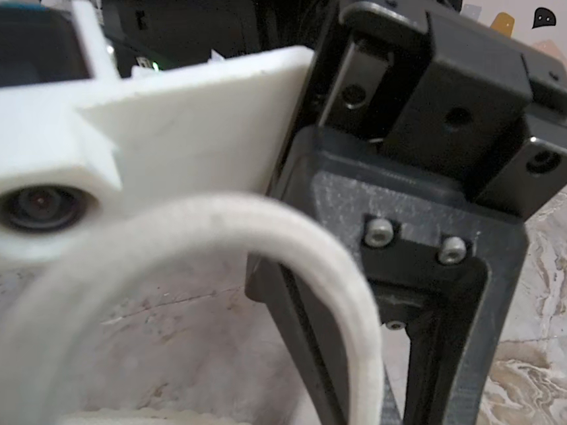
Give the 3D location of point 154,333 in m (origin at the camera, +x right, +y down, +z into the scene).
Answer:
(-0.064, 0.059, 0.233)

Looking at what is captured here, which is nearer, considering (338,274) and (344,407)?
(338,274)

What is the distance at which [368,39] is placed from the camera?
97 millimetres

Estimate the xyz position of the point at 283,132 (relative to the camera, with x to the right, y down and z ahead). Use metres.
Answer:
(0.001, -0.020, 0.131)

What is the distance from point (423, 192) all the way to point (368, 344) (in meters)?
0.045

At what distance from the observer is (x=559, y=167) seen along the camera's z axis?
0.325ft

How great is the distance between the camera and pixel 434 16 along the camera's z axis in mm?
96

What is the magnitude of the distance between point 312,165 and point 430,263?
36 mm

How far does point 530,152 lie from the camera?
0.097m

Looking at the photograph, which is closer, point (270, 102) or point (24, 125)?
point (24, 125)

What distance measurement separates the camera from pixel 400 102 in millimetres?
103

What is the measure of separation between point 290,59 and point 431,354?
0.077 metres

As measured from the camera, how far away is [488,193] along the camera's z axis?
106 millimetres

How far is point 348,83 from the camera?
10.2cm

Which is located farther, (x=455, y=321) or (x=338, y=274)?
(x=455, y=321)

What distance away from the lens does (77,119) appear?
100mm

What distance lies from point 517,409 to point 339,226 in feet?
0.580
